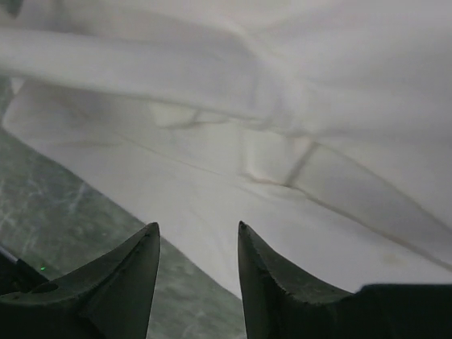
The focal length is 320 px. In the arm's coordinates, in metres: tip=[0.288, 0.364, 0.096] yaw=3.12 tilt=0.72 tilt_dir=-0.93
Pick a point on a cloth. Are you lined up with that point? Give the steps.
Cloth: at (297, 118)
Where the gripper would land if lowered straight down: (258, 185)
Gap right in the image ≈ 0.022 m
Gap up in the image ≈ 0.045 m
Image right, in the arm's axes = (cos(yaw), sin(yaw)) = (cos(3.12), sin(3.12)) = (-1.000, 0.022)
Image up, in the arm's axes = (-sin(yaw), cos(yaw)) = (-0.022, -1.000)
Move = gap right × image right + gap up × image up = 0.022 × (-1.000, 0.022) + 0.045 × (-0.022, -1.000) = (-0.023, -0.045) m
New position = tip + move = (0.288, 0.364) + (-0.023, -0.045) = (0.265, 0.319) m
Length of the move = √((-0.023)² + (-0.045)²) = 0.051 m
Lined up (within 0.02 m)? 0.051 ≥ 0.02, so no
